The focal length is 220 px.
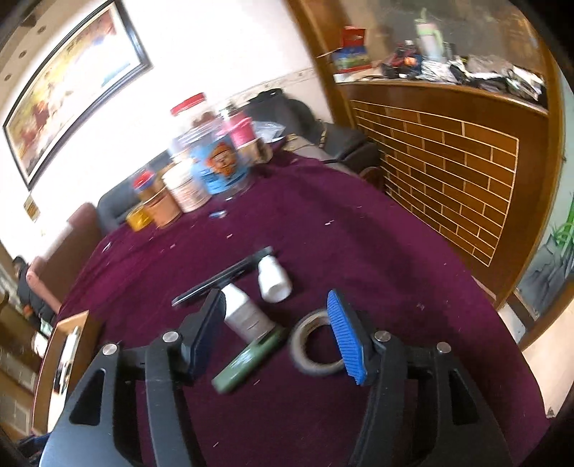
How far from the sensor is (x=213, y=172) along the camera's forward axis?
0.412 metres

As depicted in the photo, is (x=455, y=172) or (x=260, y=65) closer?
(x=455, y=172)

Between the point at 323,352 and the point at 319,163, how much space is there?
0.327 metres

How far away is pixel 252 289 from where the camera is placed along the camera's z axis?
0.819 feet

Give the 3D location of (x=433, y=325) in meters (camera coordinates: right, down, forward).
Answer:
(0.128, 0.073, 0.135)

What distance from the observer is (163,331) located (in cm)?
24.7

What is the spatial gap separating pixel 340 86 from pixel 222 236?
123.8 centimetres

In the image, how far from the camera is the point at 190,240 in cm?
39.7

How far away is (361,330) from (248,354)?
13.0 cm

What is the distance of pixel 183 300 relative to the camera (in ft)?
0.856

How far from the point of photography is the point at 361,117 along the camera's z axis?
103.7 centimetres

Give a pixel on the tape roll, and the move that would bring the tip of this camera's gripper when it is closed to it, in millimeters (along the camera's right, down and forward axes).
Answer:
(315,345), offset (33, 57, 42)

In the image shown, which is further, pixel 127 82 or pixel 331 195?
pixel 127 82

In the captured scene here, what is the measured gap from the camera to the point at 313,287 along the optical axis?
222mm

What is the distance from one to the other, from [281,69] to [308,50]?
29.3 centimetres

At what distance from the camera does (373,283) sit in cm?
19.3

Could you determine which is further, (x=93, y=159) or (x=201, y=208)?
(x=93, y=159)

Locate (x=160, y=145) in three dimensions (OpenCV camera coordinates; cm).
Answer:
(-90.8, -71.3, 147.9)
